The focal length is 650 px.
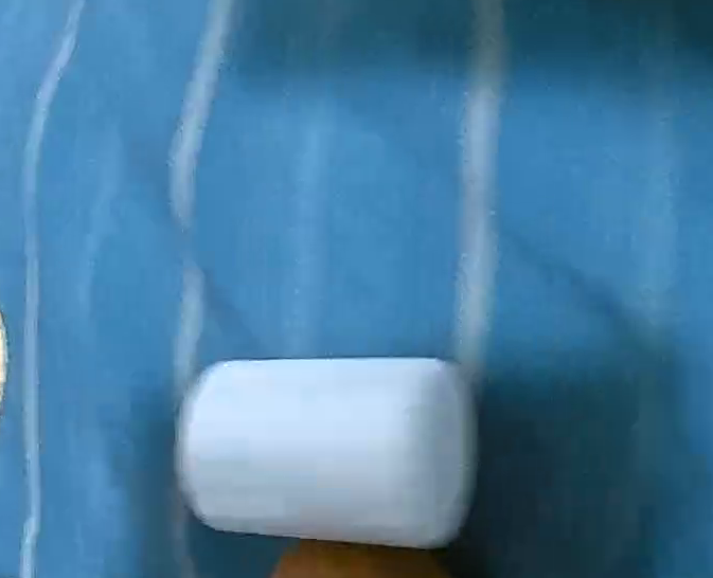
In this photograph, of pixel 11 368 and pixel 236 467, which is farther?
pixel 11 368

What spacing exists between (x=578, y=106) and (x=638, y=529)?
0.269 ft

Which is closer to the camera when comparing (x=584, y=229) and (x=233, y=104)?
(x=584, y=229)

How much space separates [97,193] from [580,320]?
13.4 cm

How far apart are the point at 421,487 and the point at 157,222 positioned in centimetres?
10.3

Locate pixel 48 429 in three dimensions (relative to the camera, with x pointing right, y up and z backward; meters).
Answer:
(-0.095, -0.037, -0.181)

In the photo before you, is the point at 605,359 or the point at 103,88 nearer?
the point at 605,359

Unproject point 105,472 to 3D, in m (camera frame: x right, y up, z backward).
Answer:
(-0.071, -0.047, -0.168)

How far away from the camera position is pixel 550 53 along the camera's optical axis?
123 mm

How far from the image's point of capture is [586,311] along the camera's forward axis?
0.378ft

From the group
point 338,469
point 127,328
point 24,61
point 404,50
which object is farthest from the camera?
point 24,61

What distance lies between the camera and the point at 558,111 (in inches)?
4.77

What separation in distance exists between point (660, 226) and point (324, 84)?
0.259 feet

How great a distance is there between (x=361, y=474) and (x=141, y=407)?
3.32 inches

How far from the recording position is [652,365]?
0.109 metres

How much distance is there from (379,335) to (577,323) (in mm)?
40

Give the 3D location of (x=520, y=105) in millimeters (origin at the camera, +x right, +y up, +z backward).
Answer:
(31, 38, -124)

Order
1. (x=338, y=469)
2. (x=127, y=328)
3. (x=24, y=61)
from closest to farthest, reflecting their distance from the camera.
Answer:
(x=338, y=469), (x=127, y=328), (x=24, y=61)

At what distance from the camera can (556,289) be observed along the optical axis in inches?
4.64

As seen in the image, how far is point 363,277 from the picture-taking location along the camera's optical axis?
0.136m

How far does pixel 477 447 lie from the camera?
121 mm

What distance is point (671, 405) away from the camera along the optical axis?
0.106 m

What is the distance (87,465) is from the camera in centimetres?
17.2
